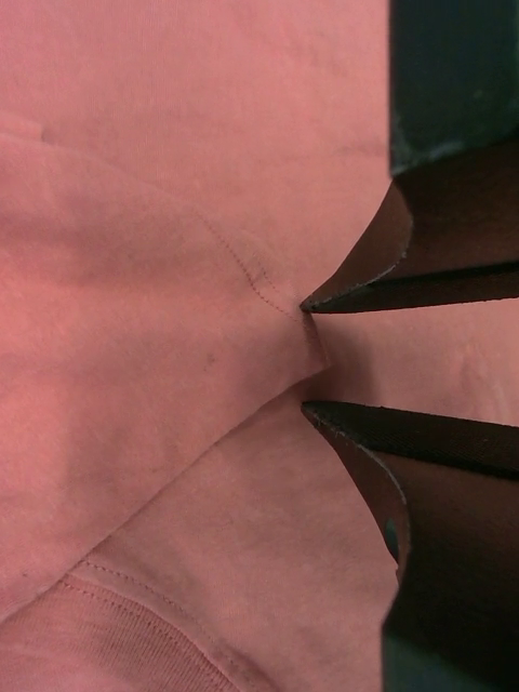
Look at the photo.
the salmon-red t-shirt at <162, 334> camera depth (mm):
134
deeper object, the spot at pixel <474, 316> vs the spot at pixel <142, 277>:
spot at pixel <474, 316>
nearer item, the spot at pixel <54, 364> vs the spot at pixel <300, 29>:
spot at pixel <54, 364>
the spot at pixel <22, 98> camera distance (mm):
139
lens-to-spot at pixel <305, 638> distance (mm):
128
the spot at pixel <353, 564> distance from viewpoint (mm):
140
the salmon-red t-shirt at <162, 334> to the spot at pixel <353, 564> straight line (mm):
99
